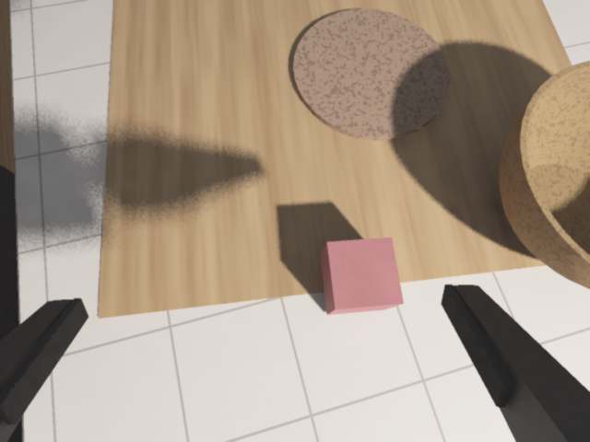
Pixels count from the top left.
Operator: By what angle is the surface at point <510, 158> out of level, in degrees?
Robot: 81
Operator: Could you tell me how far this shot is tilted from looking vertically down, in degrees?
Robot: 19
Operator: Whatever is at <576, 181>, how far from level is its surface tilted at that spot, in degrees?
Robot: 0
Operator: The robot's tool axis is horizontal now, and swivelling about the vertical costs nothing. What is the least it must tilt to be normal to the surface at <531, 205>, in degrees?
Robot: 4
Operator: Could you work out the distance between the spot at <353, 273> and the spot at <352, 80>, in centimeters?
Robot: 12.2
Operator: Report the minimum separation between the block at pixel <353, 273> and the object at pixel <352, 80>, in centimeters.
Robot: 6.5
